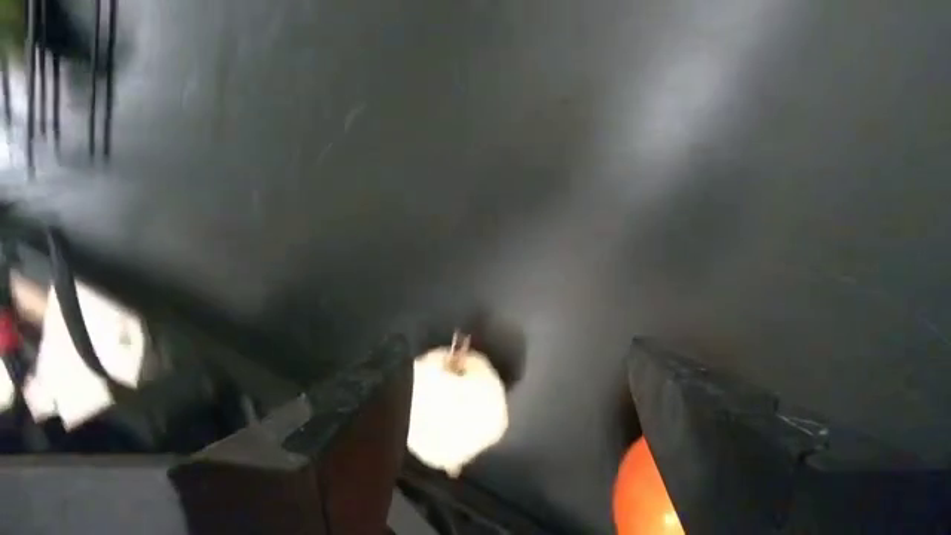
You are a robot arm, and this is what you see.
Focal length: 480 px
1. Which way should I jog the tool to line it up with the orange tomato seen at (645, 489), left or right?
Right.
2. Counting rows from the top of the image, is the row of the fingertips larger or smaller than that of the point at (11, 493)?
Smaller.
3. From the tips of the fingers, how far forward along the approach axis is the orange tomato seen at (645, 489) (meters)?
0.034 meters.
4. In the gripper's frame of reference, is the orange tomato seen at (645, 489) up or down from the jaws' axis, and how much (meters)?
0.073 meters down.
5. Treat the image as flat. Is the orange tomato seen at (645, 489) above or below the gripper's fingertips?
Below.
